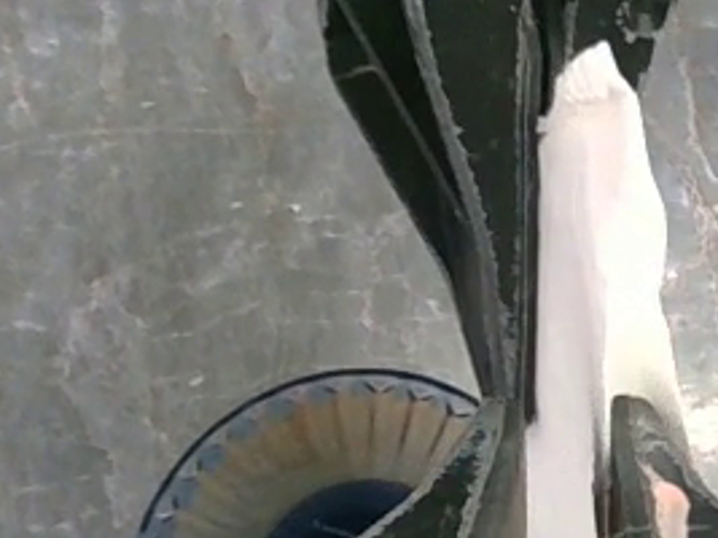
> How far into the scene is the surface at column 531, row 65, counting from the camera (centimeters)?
Approximately 16.6 cm
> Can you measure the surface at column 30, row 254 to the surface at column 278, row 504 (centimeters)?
Approximately 21.9 cm
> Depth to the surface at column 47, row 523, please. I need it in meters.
Approximately 0.455 m
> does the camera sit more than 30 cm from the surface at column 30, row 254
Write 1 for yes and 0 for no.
1
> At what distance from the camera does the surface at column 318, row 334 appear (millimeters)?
Approximately 472 mm
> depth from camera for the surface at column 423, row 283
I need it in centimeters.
Approximately 47.6 cm
